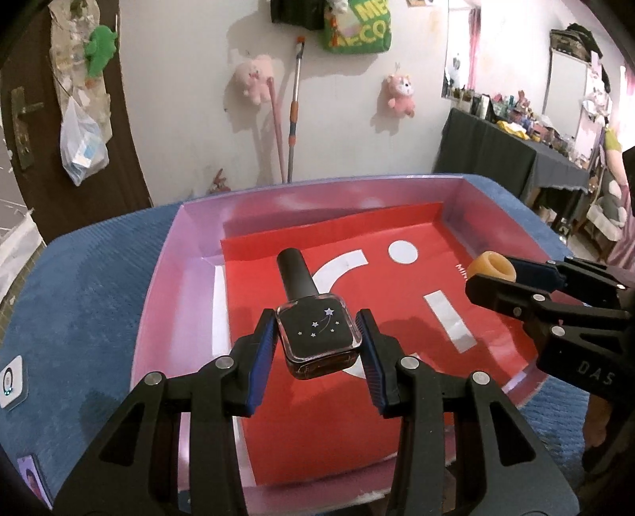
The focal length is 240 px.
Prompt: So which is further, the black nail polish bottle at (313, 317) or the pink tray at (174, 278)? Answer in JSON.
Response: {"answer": "pink tray"}

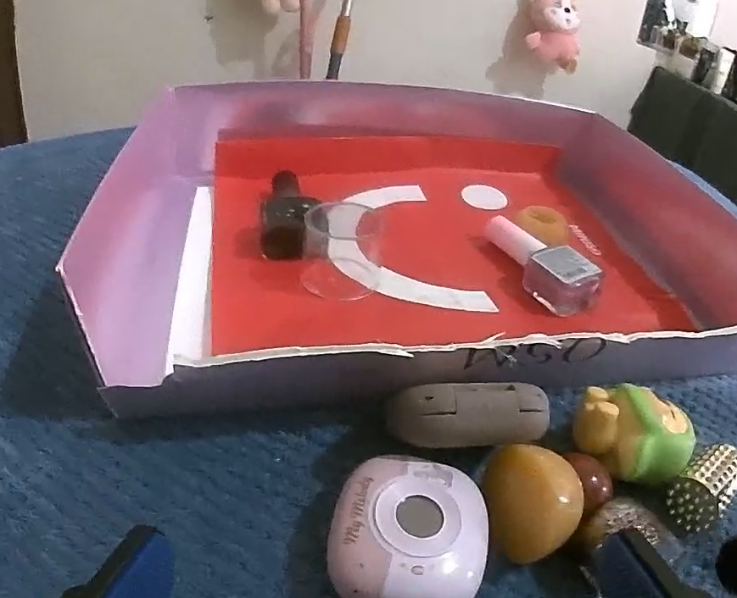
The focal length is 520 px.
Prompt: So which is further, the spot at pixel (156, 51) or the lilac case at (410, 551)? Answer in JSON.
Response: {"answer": "spot at pixel (156, 51)"}

